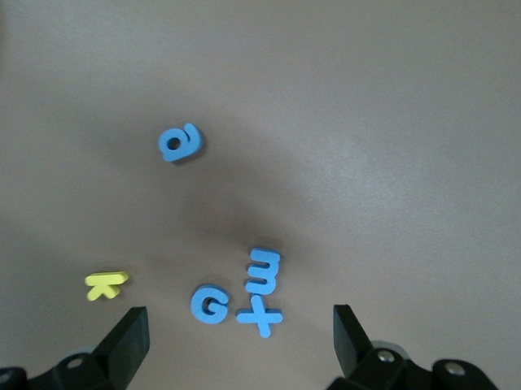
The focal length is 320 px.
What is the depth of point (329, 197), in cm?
25.0
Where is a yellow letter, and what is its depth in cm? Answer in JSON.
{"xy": [106, 283], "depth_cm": 26.2}
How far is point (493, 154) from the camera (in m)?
0.239
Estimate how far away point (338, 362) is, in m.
0.264
